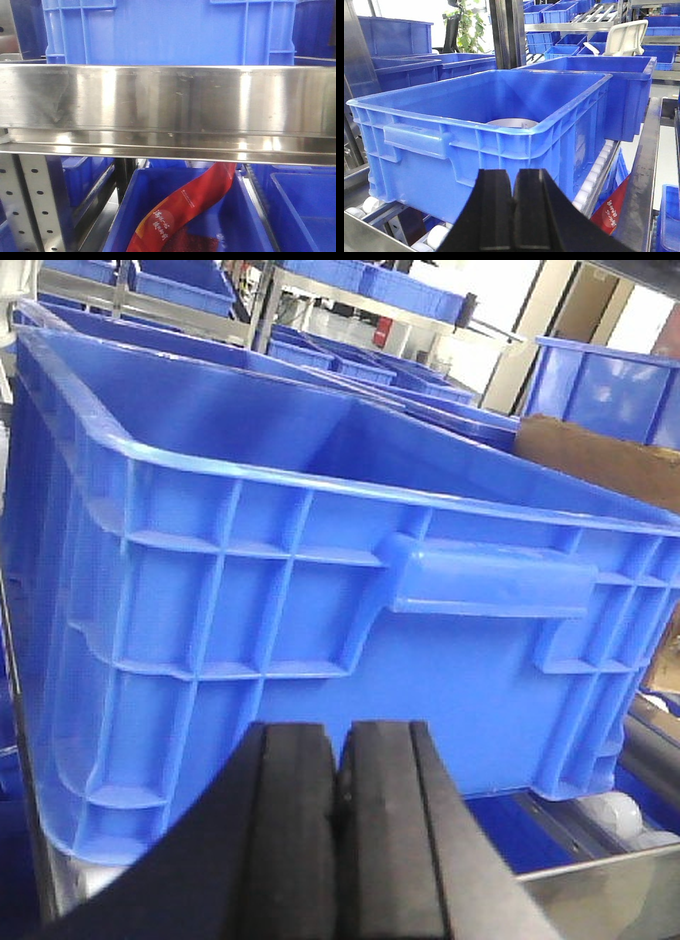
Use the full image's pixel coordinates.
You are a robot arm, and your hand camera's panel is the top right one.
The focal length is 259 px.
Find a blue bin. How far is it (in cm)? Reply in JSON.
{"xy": [502, 105], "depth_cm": 73.4}
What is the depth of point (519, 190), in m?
0.100
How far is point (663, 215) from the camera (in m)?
1.011
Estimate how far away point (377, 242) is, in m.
0.339
